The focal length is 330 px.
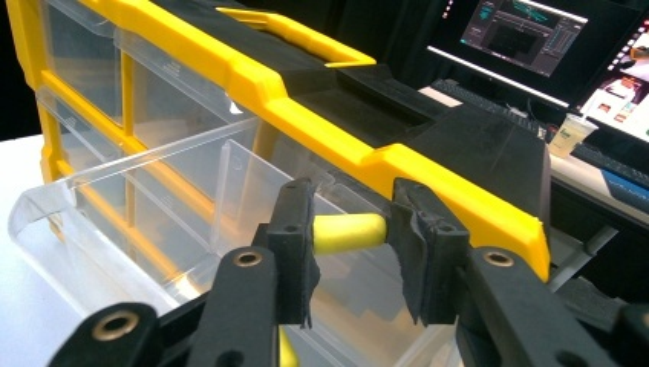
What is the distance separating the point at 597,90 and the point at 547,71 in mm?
195

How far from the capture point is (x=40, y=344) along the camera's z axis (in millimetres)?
311

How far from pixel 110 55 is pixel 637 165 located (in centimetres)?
182.1

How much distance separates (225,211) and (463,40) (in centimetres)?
154.0

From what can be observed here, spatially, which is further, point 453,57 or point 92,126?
point 453,57

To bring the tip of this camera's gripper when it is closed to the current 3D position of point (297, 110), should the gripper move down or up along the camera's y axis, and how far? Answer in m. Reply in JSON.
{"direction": "up", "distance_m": 0.040}

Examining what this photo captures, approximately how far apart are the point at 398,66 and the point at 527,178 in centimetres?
192.5

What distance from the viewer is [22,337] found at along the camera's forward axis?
12.28 inches

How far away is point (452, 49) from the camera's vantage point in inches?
57.26

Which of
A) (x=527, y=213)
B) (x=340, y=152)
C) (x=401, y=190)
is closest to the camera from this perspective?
(x=401, y=190)

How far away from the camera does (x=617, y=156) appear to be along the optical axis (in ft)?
4.51

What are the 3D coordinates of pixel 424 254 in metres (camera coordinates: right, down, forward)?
(0.023, 0.016, 0.076)

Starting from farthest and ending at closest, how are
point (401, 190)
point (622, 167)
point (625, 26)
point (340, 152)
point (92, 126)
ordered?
point (622, 167) → point (625, 26) → point (92, 126) → point (340, 152) → point (401, 190)

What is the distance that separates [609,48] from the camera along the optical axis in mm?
1198

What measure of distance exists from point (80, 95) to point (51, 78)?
4.1 centimetres

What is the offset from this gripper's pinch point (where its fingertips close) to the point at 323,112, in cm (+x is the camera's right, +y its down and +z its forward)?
(-0.9, -4.1, 4.9)

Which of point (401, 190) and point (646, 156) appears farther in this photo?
point (646, 156)

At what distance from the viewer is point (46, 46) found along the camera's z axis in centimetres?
27.5

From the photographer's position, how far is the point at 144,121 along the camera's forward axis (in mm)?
233

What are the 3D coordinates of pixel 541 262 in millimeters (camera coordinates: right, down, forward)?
(63, 23, 96)

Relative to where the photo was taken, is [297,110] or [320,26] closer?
[297,110]

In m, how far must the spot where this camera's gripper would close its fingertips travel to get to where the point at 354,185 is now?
0.04

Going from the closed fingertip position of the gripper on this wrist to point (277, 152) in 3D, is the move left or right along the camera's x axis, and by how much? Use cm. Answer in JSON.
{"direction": "left", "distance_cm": 3.2}

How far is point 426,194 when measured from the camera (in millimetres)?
92

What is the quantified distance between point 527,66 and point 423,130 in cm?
148.1

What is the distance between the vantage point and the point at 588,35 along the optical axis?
1.22 metres

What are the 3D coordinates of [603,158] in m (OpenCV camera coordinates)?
(1.118, -0.100, 1.319)
